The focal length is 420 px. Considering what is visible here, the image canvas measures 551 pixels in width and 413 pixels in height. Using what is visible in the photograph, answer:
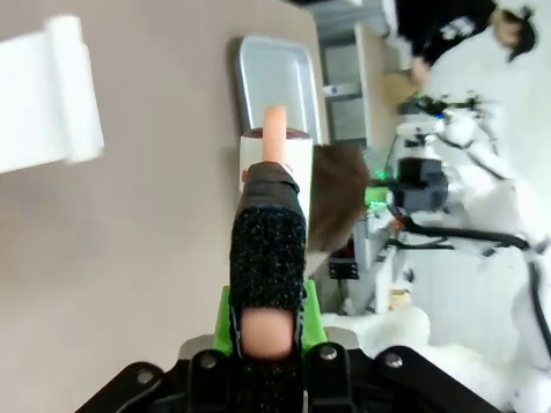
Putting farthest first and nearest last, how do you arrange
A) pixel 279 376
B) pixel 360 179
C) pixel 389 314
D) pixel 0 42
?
pixel 389 314 → pixel 360 179 → pixel 0 42 → pixel 279 376

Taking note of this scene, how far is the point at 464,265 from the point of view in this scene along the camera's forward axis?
142.89 inches

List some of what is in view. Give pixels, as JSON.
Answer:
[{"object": "roller", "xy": [276, 142]}]

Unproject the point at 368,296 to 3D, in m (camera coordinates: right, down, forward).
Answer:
(0.542, 0.520, 2.341)

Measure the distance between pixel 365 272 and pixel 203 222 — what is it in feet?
5.965

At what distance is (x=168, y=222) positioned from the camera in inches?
19.87

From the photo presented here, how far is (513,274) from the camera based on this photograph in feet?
11.356

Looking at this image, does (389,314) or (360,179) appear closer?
(360,179)

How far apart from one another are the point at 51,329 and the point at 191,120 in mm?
325

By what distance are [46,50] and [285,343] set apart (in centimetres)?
28.6

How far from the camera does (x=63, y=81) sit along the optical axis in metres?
0.268

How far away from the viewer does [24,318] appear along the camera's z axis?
318 mm

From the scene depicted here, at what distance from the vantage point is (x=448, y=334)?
389.1cm

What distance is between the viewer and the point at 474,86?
11.658 feet

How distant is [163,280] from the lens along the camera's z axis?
49.5 cm

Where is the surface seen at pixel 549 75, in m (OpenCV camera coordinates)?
(2.552, -1.194, 3.168)

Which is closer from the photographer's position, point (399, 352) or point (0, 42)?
point (399, 352)

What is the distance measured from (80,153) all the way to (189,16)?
0.348m
